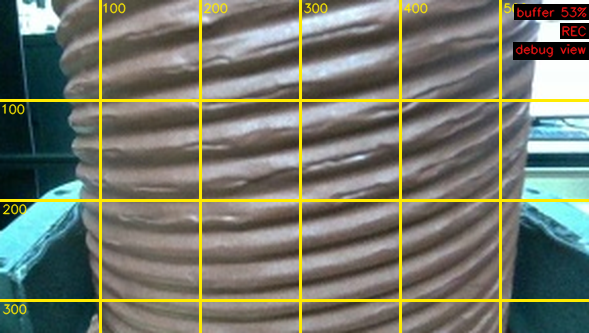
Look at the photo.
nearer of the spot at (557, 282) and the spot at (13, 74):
the spot at (557, 282)
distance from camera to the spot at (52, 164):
1.150 metres
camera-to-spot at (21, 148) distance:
1.164 metres
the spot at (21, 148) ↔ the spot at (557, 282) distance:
1.351 metres
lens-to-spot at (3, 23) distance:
1.099 metres
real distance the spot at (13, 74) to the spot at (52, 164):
0.260 metres
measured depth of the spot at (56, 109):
1.231 metres
